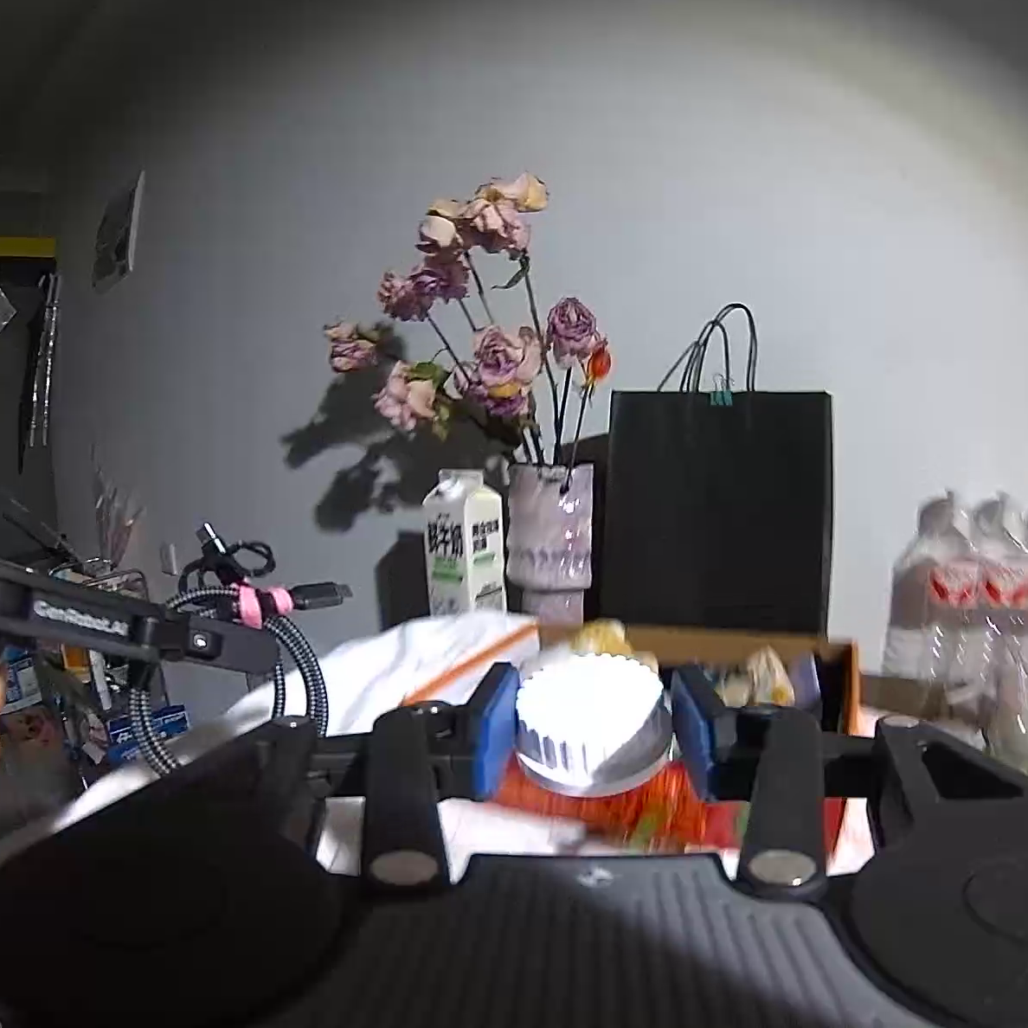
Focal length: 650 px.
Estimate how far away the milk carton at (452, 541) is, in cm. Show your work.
Physical span ≈ 9.5 cm
Opposite edges: (425, 543), (503, 538)
Span in pixels = √((503 − 425)² + (543 − 538)²) = 78 px
Distance from the camera = focal length × physical span / span in pixels = 650 × 9.5 / 78 = 79.2 cm
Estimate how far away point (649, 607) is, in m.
0.71
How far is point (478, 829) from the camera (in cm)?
41.6
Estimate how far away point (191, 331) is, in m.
1.26
